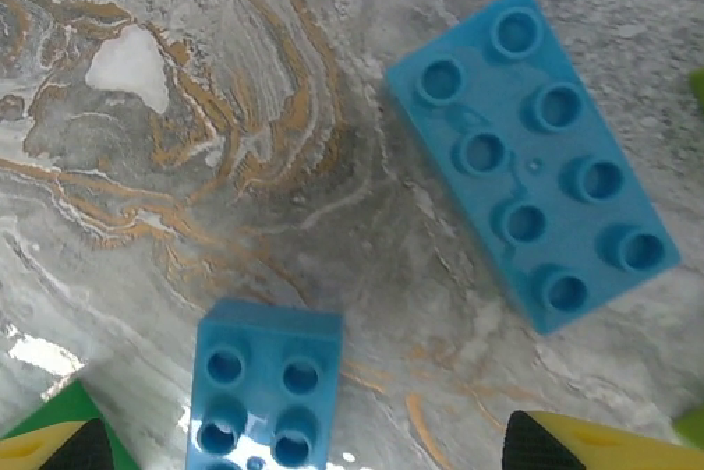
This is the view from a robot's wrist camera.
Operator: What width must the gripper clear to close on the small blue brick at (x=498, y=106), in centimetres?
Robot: It's about 3.2 centimetres across.
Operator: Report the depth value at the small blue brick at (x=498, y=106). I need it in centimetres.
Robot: The camera is 10.6 centimetres from the small blue brick at (x=498, y=106).
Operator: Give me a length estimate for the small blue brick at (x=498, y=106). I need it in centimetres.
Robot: I'd say 6.2 centimetres.
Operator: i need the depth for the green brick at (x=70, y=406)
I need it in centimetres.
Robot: About 13.7 centimetres.
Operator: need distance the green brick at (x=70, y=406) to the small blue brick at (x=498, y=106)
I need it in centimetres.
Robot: ~12.2 centimetres
